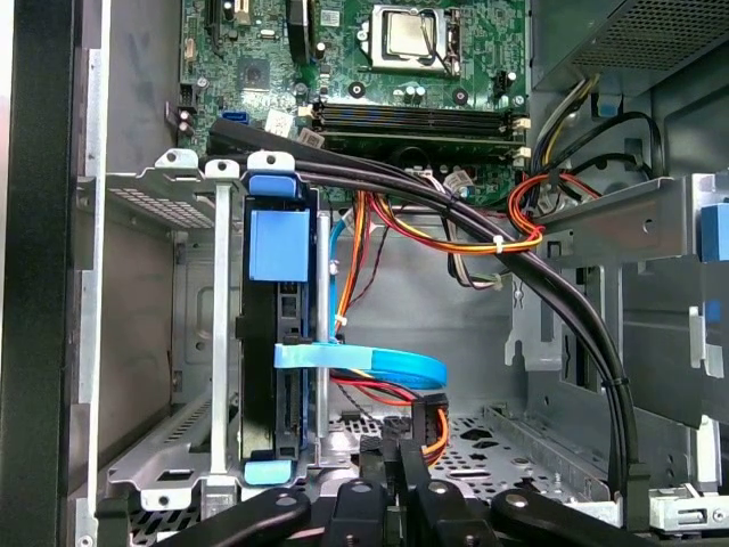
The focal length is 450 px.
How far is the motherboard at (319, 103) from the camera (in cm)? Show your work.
Actual size ≈ 24.2 cm
Opposite edges: (179, 103), (526, 103)
Size in the image = 526 - 179 = 347 px
Depth = focal length · actual size / size in the image = 450 · 24.2 / 347 = 31.4 cm
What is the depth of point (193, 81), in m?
0.302
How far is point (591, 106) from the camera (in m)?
0.338
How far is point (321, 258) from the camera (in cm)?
17.9
